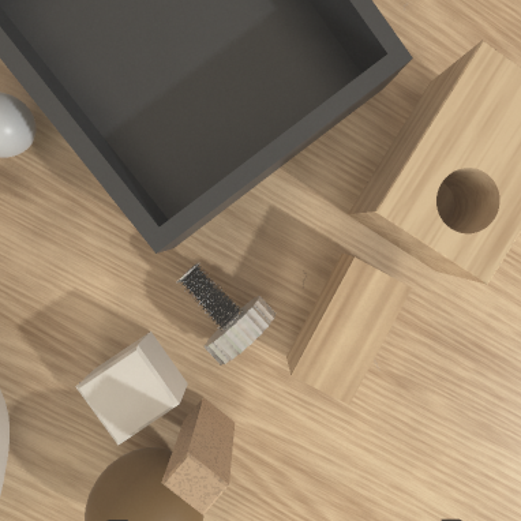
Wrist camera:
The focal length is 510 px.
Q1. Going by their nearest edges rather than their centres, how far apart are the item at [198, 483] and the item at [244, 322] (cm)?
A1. 1.9

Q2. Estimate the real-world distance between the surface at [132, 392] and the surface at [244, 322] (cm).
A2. 4.7

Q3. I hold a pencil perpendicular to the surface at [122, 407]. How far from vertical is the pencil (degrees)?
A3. 0

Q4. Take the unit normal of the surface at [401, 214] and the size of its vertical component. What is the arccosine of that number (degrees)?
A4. 0

